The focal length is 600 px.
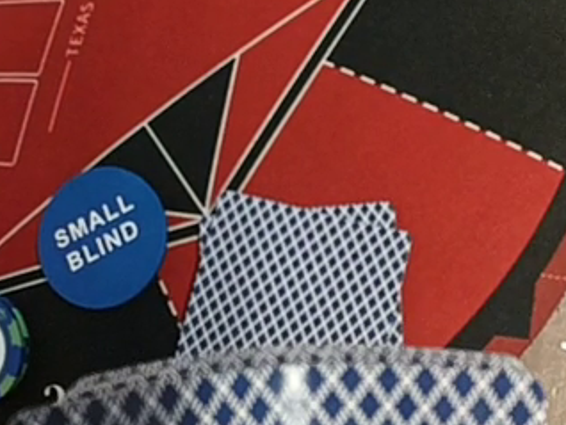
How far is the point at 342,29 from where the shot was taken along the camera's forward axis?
0.202 m

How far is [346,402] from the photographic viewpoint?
6.0 cm

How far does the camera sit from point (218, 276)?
7.36 inches

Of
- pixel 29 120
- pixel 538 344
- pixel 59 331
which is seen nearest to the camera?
pixel 538 344

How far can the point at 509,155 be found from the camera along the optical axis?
183mm

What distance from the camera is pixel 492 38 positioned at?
19.3cm

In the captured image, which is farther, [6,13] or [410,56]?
[6,13]

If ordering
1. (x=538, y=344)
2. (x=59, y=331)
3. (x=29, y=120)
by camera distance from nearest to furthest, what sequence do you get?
(x=538, y=344), (x=59, y=331), (x=29, y=120)

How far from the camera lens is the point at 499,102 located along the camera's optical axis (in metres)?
0.188

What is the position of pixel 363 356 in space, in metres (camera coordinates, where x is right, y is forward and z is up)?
(0.009, 0.062, -0.015)

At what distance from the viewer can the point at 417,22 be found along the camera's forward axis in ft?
0.653

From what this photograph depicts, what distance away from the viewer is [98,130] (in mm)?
208

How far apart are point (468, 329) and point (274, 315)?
0.060 m

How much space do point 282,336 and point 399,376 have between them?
0.404 ft

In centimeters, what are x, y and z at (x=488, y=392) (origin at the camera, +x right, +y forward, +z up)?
(2.2, 5.9, -1.9)

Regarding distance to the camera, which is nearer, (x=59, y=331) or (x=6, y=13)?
(x=59, y=331)

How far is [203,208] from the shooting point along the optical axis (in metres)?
0.196

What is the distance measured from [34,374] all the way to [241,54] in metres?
0.133

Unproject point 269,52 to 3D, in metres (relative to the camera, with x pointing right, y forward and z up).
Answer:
(-0.005, 0.205, 0.056)

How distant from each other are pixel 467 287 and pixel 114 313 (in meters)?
0.114

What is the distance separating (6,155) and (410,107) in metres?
0.149

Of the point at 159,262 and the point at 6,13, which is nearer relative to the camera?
the point at 159,262

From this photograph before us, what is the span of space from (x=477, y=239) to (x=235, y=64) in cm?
10.1
